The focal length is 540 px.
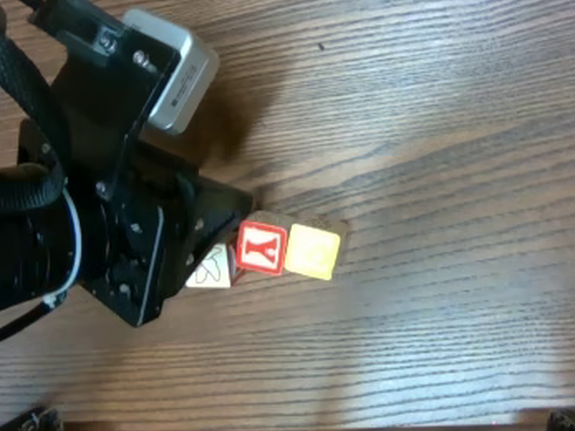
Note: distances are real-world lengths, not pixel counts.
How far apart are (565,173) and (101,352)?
0.347 m

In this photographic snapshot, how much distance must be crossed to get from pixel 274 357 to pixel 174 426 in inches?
4.24

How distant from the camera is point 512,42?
0.296 m

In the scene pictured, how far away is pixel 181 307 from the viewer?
0.387m

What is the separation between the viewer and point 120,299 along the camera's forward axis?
252 millimetres

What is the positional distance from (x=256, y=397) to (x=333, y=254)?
14.0 cm

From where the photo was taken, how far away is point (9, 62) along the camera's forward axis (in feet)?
0.531

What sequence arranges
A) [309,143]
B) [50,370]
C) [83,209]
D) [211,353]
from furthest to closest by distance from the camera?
[50,370] → [211,353] → [309,143] → [83,209]

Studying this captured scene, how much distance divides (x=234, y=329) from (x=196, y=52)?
0.692 feet

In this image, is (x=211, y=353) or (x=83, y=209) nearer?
(x=83, y=209)

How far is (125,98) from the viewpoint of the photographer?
0.225 m

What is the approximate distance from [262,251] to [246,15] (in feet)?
0.467

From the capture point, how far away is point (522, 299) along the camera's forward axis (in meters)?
0.325

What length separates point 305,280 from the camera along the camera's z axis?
1.175 feet

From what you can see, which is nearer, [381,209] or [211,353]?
[381,209]

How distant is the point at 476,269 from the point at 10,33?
0.345 meters

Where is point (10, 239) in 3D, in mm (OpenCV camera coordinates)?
(-103, 9, 202)

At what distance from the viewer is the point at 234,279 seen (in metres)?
0.345

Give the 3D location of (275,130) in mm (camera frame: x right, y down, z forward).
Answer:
(-7, -53, 341)

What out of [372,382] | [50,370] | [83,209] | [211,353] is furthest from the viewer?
[50,370]

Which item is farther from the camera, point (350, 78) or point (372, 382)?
point (372, 382)

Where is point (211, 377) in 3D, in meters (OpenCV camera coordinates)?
(-0.056, 0.120, 0.394)

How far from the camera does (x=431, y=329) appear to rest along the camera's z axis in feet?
1.127
